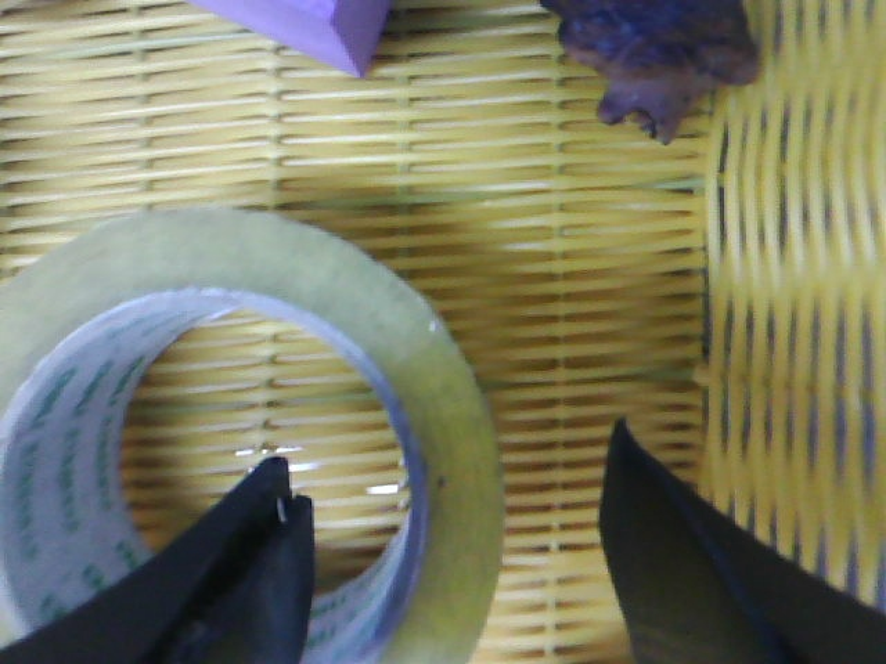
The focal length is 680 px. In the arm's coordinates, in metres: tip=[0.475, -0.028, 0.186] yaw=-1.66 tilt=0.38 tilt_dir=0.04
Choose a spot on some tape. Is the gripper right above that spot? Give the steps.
Tape: at (90, 314)
Spot straight below the gripper: (458, 492)
Error right in the picture ≈ -0.065 m
Error up in the picture ≈ 0.034 m
Picture right, in the arm's axes = (cos(yaw), sin(yaw)) = (cos(-1.66), sin(-1.66)) = (-0.089, -0.996)
Picture up, in the arm's axes = (-sin(yaw), cos(yaw)) = (0.996, -0.089)
Move = error right × picture right + error up × picture up = -0.065 × (-0.089, -0.996) + 0.034 × (0.996, -0.089) = (0.040, 0.062) m
Goal = tip + move = (0.475, -0.028) + (0.040, 0.062) = (0.515, 0.034) m
Length of the move = √(0.040² + 0.062²) = 0.074 m
Lined up (within 0.02 m)? 0.074 ≥ 0.02, so no
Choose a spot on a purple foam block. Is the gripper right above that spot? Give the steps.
Purple foam block: at (334, 31)
Spot straight below the gripper: (458, 492)
Error right in the picture ≈ -0.021 m
Error up in the picture ≈ 0.084 m
Picture right, in the arm's axes = (cos(yaw), sin(yaw)) = (cos(-1.66), sin(-1.66)) = (-0.089, -0.996)
Picture up, in the arm's axes = (-sin(yaw), cos(yaw)) = (0.996, -0.089)
Move = error right × picture right + error up × picture up = -0.021 × (-0.089, -0.996) + 0.084 × (0.996, -0.089) = (0.086, 0.013) m
Goal = tip + move = (0.475, -0.028) + (0.086, 0.013) = (0.561, -0.015) m
Length of the move = √(0.086² + 0.013²) = 0.087 m
Lined up (within 0.02 m)? 0.087 ≥ 0.02, so no
